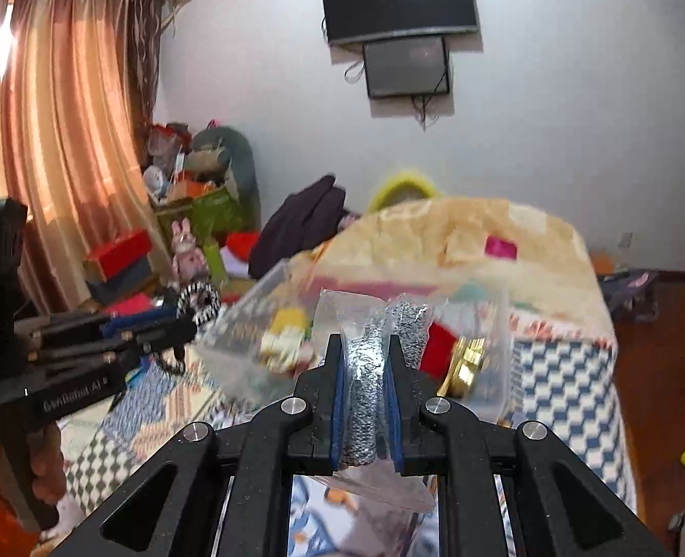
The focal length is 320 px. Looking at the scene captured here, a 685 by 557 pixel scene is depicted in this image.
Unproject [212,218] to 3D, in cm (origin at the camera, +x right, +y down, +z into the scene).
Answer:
(-71.2, -32.2, 160.5)

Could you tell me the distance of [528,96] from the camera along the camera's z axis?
1117 millimetres

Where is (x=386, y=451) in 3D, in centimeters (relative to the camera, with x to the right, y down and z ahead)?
(1.4, 5.9, 9.5)

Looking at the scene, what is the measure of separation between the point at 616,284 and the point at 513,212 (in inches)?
31.86

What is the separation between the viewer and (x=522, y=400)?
0.235 metres

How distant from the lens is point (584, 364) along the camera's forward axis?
0.790 ft

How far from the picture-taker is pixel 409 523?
0.168m

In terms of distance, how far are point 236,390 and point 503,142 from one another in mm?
1534

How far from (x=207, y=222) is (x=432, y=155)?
122.1 centimetres

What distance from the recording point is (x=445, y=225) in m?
0.790

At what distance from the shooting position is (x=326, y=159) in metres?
1.645

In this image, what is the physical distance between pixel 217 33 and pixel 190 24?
0.303 meters

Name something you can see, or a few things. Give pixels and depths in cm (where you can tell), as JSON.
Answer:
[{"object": "bracelet", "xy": [197, 300]}, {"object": "bin", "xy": [246, 318], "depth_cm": 31.7}]

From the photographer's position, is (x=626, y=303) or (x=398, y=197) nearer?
(x=626, y=303)

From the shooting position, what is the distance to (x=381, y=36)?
1.152 meters

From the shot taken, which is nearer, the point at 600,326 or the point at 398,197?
the point at 600,326

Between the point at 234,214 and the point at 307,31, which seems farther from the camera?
the point at 234,214

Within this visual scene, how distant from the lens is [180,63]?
1588 millimetres
